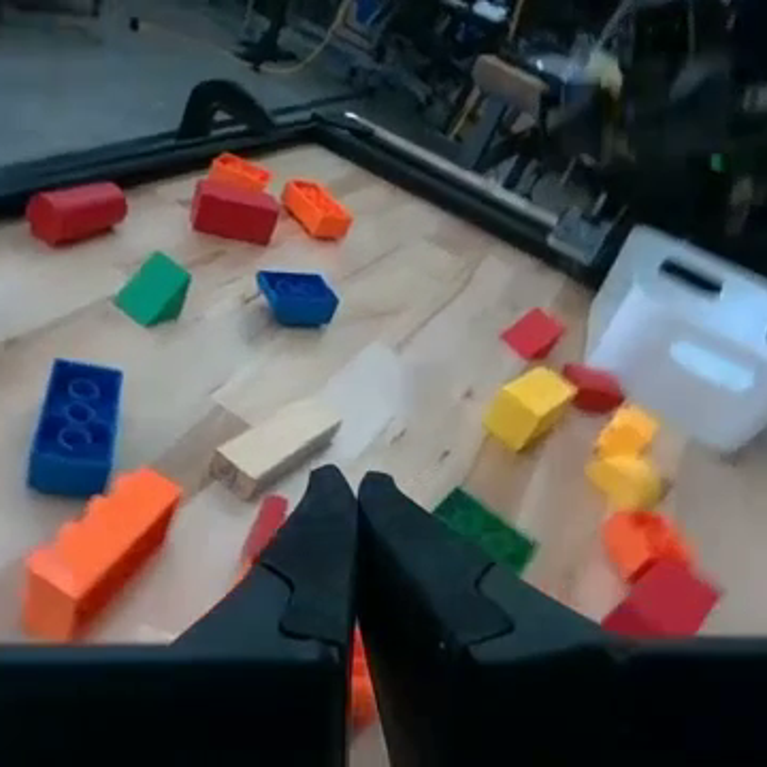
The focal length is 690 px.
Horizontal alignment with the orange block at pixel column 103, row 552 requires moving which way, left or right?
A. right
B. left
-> B.
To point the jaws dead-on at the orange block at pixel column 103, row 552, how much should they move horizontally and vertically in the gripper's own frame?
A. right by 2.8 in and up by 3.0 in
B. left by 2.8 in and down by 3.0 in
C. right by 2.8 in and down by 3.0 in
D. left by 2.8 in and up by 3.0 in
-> B.
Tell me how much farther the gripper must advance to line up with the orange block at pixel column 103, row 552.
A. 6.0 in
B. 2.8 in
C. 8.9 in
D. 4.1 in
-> D.
